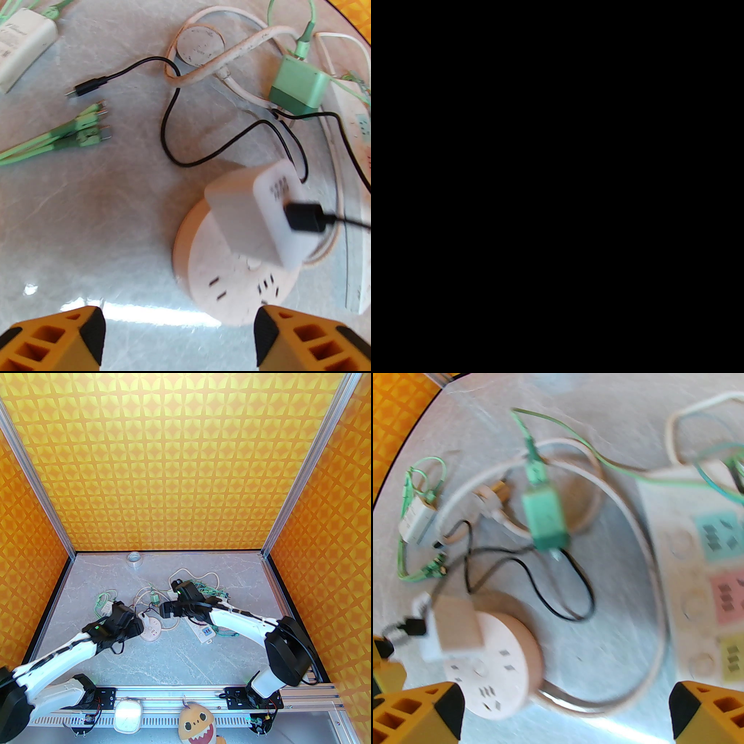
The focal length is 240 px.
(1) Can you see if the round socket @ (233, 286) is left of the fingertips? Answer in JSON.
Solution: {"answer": false}
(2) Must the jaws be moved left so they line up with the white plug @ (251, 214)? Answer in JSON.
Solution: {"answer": false}
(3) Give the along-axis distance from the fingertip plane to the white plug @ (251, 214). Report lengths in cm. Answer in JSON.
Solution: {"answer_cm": 2.8}
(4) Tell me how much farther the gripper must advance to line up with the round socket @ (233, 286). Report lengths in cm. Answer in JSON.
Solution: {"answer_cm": 4.3}
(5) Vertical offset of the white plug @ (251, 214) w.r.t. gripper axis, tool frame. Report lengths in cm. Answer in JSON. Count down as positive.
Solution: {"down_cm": -2.6}
